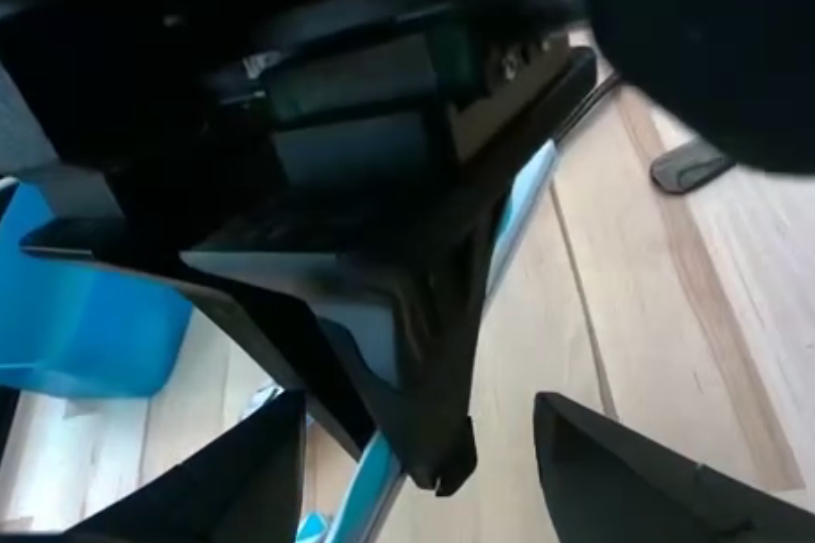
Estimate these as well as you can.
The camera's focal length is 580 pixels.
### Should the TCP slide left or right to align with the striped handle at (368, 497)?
left

